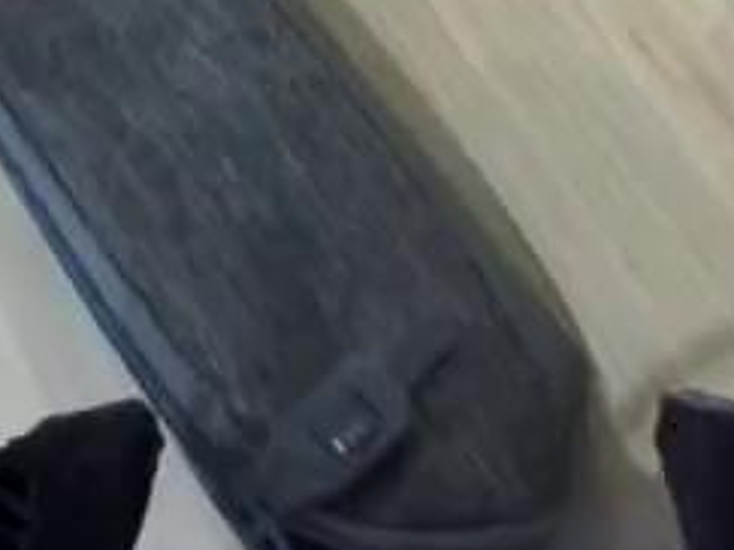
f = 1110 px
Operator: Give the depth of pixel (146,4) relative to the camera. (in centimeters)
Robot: About 26.9 centimeters
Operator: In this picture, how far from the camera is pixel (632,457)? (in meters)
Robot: About 0.251 meters
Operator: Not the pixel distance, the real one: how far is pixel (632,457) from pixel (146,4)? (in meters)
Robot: About 0.156 meters
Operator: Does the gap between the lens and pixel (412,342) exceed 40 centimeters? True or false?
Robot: False
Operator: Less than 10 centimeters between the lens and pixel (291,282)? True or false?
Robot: False
